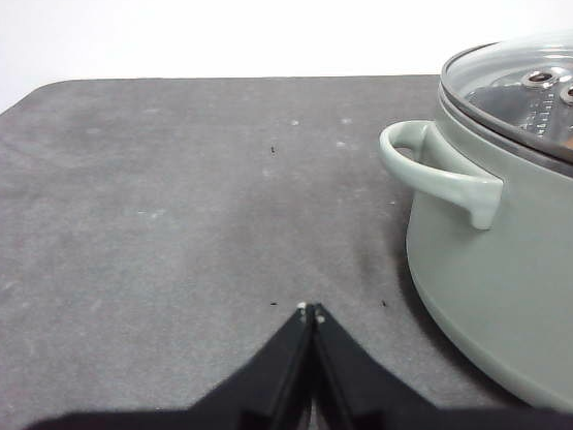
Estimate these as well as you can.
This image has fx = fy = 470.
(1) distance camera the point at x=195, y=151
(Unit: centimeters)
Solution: I'd say 52.0 centimeters.
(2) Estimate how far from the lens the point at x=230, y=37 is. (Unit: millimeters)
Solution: It's about 724 millimeters away.
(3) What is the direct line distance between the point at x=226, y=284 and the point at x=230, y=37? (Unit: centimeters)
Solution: Approximately 50.8 centimeters.
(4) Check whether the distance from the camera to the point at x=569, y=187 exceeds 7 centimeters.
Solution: yes
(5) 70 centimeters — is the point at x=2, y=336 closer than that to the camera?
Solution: yes
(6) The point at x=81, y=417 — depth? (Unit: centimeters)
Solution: Looks like 5.8 centimeters.
